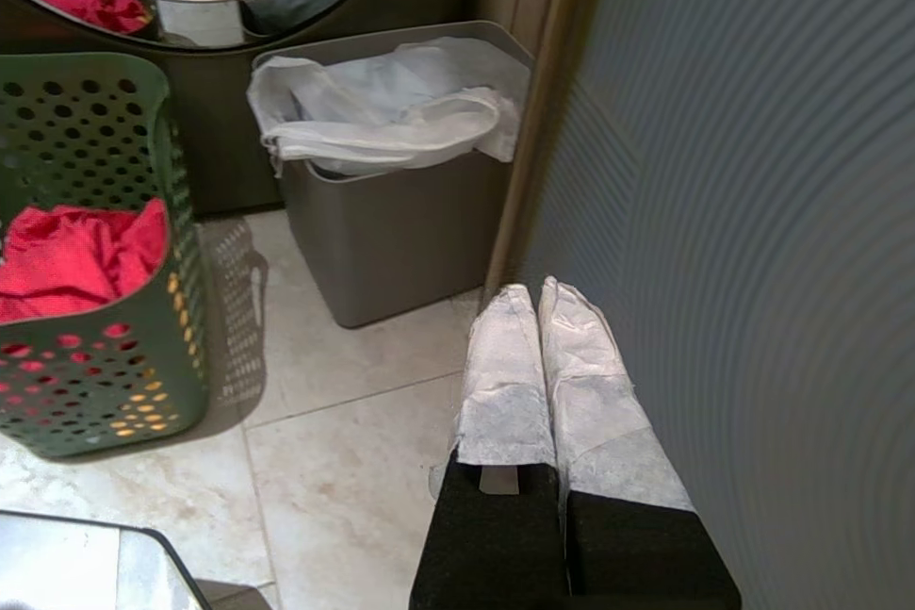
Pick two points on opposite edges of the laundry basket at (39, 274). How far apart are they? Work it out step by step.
Actual size ~ 45.9 cm
Opposite edges: (30, 56), (47, 456)
Size in pixels = sqrt((47 - 30)**2 + (456 - 56)**2) = 400 px
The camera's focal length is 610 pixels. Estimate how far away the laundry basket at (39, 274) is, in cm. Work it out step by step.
Depth = focal length * actual size / size in pixels = 610 * 45.9 / 400 = 70.0 cm
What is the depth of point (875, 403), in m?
0.361
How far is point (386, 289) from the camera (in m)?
0.854
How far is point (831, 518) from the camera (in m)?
0.411
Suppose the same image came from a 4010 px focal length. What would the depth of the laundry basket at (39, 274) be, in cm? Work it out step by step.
Depth = focal length * actual size / size in pixels = 4010 * 45.9 / 400 = 460.1 cm
